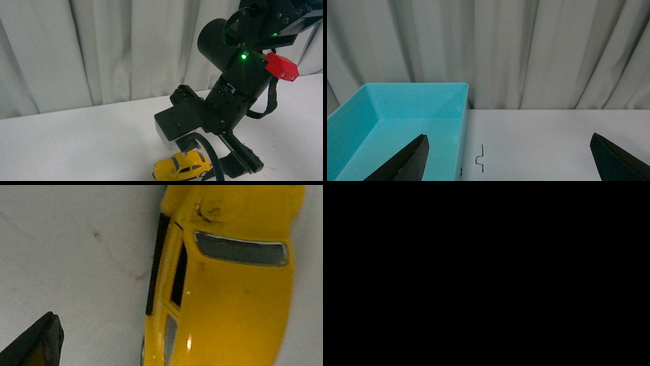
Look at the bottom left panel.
L/R offset from the fingertips to the yellow beetle toy at (225, 274): right by 0.9 centimeters
the yellow beetle toy at (225, 274) approach depth from the jaw tips: 0.6 centimeters
